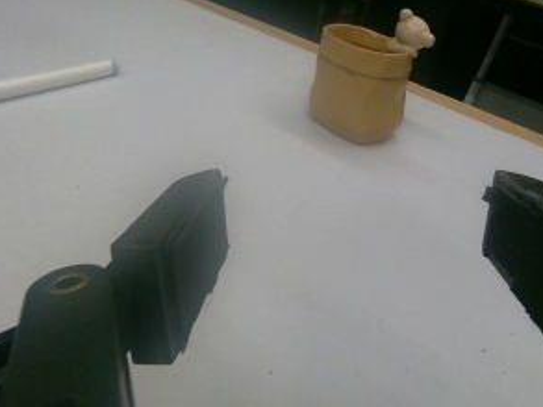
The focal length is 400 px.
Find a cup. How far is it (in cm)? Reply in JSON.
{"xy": [358, 82], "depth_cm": 31.3}
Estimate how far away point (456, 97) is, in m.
1.68
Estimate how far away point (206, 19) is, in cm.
52.8
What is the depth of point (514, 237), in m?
0.09
